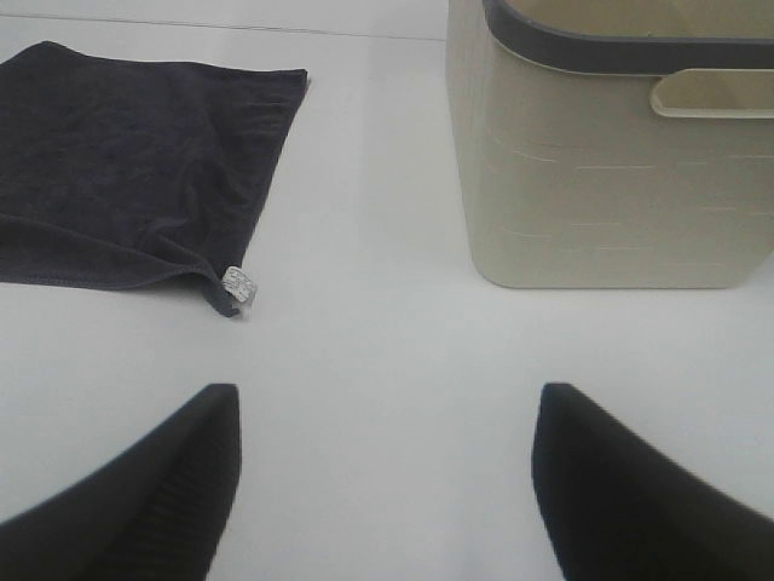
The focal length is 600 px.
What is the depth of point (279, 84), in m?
0.630
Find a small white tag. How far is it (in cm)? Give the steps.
Position in the image: (237, 283)
Edge pixels: (226, 272), (253, 298)
Span in pixels = √((253 - 226)² + (298 - 272)²) = 37 px
Actual span ≈ 2.8 cm
Distance = focal length × actual span / span in pixels = 600 × 2.8 / 37 = 45.4 cm
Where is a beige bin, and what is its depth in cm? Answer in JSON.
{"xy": [613, 124], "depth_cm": 33.3}
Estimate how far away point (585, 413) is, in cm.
10.4
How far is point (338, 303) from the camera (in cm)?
45.1
